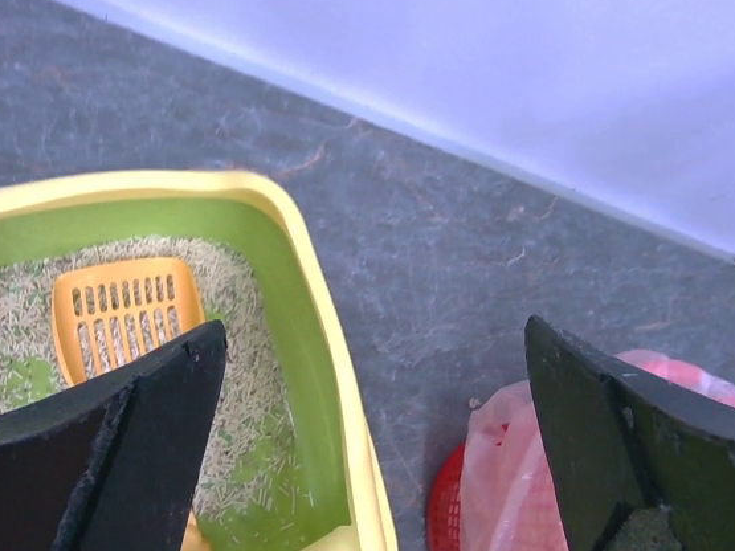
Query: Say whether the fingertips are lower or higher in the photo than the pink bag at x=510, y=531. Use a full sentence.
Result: In the photo, the fingertips appear higher than the pink bag at x=510, y=531.
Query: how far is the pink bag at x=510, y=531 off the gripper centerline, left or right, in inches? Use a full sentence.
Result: Centering the tool tip on the pink bag at x=510, y=531 calls for a sideways translation of 3.3 inches to the right.
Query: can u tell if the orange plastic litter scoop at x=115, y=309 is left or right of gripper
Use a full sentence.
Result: The lateral correction needed for the orange plastic litter scoop at x=115, y=309 is to the left.
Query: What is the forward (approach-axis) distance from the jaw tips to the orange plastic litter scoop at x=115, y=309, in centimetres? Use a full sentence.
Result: The gripper's remaining advance to be level with the orange plastic litter scoop at x=115, y=309 is 16.1 centimetres.
